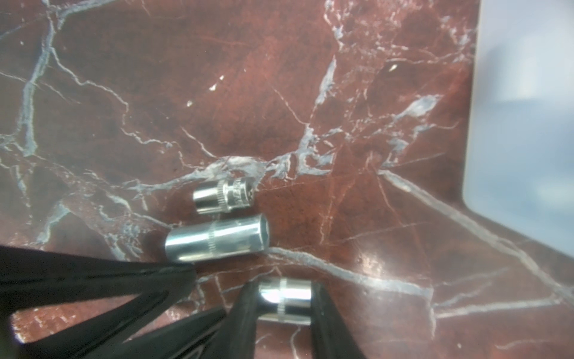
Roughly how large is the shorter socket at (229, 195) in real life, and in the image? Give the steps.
True span ~ 3.2 cm
Endpoints: (193, 199), (253, 193)
Span in pixels = sqrt((253 - 193)**2 + (199 - 193)**2) = 60 px
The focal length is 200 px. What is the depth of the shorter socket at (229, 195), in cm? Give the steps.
Distance from the camera = focal length * true span / span in pixels = 200 * 3.2 / 60 = 10.7 cm
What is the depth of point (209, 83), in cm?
10.6
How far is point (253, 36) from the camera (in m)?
0.102
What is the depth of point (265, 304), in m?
0.091
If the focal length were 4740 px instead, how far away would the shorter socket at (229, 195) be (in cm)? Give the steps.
Distance from the camera = focal length * true span / span in pixels = 4740 * 3.2 / 60 = 252.8 cm
